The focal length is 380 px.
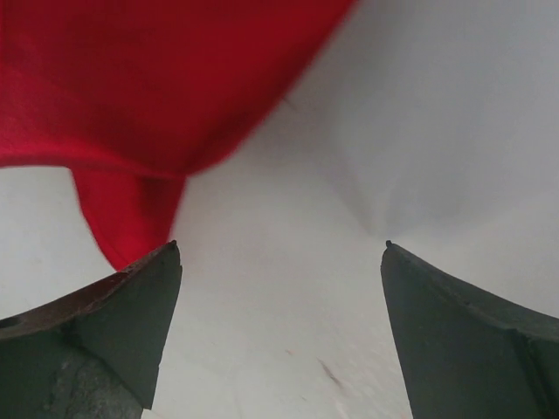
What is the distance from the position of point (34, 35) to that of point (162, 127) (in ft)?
0.174

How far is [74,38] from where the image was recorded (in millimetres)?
131

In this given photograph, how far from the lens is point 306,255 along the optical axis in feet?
0.568

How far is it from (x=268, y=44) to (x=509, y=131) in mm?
92

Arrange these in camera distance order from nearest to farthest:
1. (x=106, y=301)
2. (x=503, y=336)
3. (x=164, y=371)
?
1. (x=503, y=336)
2. (x=106, y=301)
3. (x=164, y=371)

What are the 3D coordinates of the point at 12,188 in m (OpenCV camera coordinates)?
(-0.154, -0.012, 0.218)

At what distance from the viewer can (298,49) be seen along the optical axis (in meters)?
0.132

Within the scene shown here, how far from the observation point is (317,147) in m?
0.157

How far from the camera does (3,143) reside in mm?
152

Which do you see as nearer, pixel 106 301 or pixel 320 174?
pixel 106 301

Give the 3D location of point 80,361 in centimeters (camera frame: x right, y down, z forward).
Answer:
(-4.0, 3.1, 7.6)

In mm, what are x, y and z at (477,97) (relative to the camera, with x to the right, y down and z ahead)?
(71, -41, 134)

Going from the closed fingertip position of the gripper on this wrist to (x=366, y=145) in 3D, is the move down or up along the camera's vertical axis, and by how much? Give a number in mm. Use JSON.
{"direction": "up", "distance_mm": 43}

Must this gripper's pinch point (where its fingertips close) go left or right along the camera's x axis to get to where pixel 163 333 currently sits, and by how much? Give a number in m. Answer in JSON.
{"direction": "left", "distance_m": 0.040}

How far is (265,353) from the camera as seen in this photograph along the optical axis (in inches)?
7.76

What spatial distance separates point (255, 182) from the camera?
0.559 feet

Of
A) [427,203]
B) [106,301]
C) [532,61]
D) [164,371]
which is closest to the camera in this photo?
[106,301]

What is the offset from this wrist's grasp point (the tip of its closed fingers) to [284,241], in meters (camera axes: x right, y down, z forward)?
(0.002, -0.002, 0.025)

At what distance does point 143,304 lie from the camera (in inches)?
4.27

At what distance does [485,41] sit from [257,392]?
196mm

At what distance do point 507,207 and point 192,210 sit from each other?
0.447ft

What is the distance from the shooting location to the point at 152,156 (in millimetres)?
146

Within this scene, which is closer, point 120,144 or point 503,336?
point 503,336

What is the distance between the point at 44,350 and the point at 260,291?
127 mm

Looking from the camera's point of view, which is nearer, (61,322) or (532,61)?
(61,322)

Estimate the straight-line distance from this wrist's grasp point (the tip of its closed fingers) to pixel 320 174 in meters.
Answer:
0.038

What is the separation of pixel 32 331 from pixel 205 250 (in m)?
0.122
